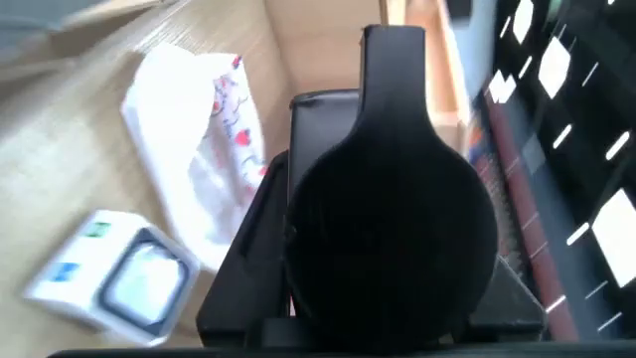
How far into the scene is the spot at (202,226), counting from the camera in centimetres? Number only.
49.9
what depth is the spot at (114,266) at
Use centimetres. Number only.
29.4
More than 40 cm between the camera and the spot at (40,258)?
No.
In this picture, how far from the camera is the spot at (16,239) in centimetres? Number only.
26.8
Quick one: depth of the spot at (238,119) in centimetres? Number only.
50.2
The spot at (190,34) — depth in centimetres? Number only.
47.0
